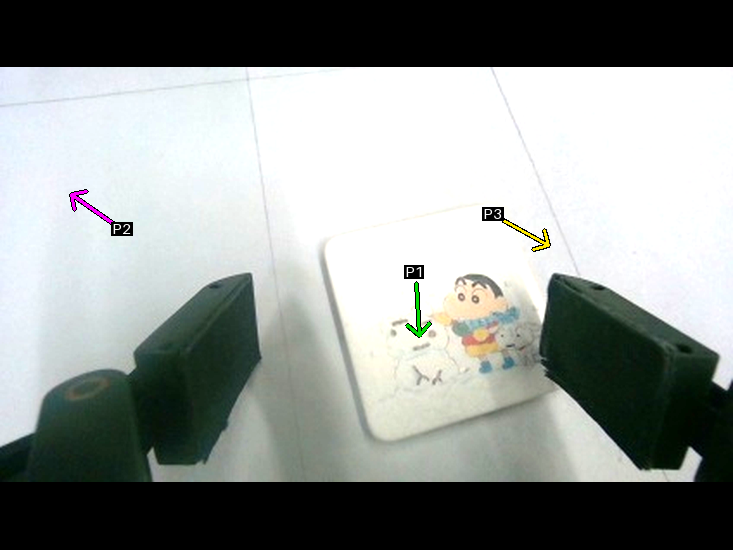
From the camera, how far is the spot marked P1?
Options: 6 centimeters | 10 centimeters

10 centimeters

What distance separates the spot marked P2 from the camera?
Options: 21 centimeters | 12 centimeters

12 centimeters

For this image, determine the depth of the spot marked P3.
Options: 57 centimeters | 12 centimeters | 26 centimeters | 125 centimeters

12 centimeters

